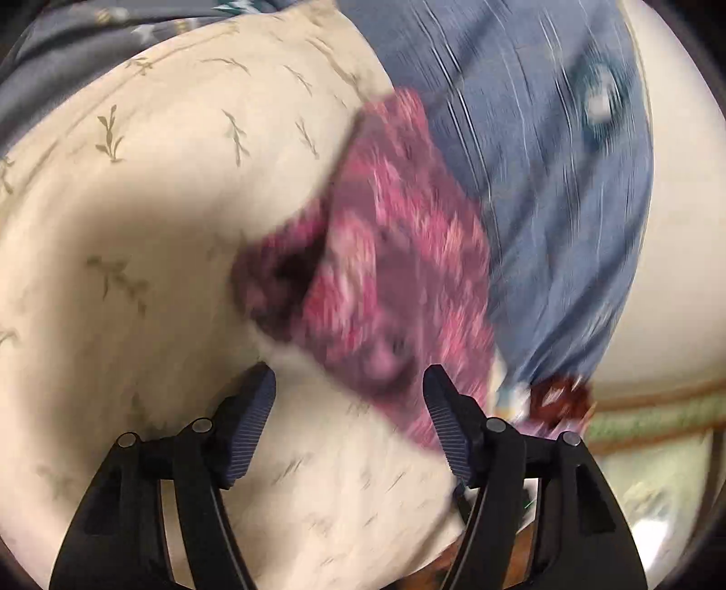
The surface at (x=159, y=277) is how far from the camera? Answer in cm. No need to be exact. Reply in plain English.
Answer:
In this image, the depth of the surface at (x=159, y=277) is roughly 8 cm.
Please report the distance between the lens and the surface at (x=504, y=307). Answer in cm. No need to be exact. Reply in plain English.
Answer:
In this image, the depth of the surface at (x=504, y=307) is roughly 48 cm.
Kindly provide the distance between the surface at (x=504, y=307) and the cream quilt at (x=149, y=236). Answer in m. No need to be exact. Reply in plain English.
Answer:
The estimated distance from the cream quilt at (x=149, y=236) to the surface at (x=504, y=307) is 0.54 m.
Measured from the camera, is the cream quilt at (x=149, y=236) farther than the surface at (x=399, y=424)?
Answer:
No
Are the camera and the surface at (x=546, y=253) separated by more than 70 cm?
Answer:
No
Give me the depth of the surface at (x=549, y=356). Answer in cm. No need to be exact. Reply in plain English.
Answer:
The surface at (x=549, y=356) is at a depth of 63 cm.
